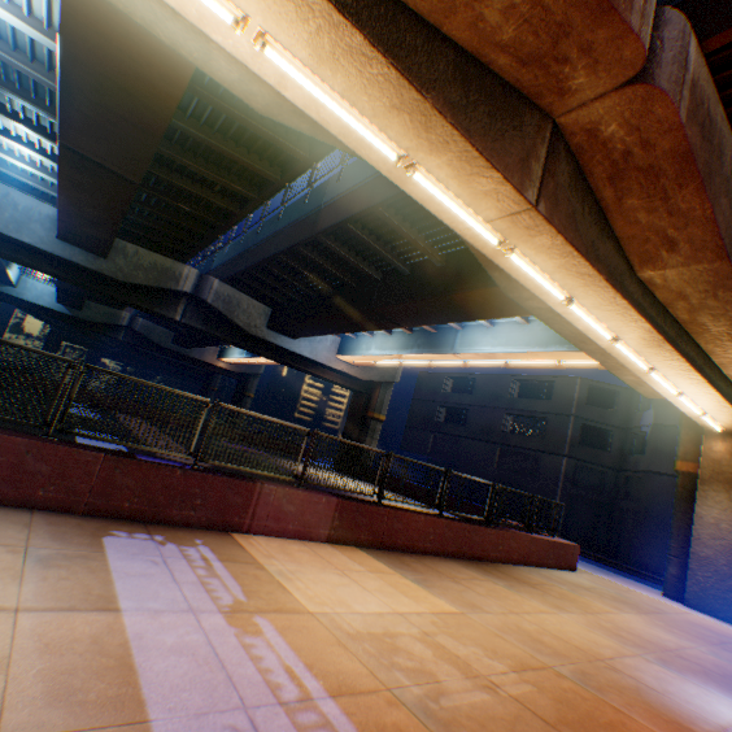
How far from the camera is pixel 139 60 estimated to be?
290 inches

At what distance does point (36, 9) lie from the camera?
885 centimetres

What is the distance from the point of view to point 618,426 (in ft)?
101

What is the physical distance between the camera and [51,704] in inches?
103

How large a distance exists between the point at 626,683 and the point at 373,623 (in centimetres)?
372

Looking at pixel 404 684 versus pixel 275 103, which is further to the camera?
pixel 275 103

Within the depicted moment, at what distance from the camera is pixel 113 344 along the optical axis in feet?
186

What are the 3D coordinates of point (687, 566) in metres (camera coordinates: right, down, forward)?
(11.08, 6.93, 14.79)

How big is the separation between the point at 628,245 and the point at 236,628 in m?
8.77

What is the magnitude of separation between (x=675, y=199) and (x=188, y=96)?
428 inches

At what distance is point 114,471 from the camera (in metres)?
6.42

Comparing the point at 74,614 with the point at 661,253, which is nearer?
the point at 74,614

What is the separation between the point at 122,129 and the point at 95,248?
39.8 ft

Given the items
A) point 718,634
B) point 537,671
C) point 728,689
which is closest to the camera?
point 537,671

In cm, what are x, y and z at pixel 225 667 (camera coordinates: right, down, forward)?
(-121, 258, 353)

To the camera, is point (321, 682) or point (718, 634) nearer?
point (321, 682)

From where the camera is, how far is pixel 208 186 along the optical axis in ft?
47.8

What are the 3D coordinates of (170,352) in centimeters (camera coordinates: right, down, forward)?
(-2276, -161, 4752)

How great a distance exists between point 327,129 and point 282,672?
642 centimetres

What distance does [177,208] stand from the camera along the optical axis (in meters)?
16.0

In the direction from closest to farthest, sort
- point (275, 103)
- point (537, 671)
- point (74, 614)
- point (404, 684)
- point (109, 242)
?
point (74, 614), point (404, 684), point (537, 671), point (275, 103), point (109, 242)

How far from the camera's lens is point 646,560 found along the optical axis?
81.9 feet

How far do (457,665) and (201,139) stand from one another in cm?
1293
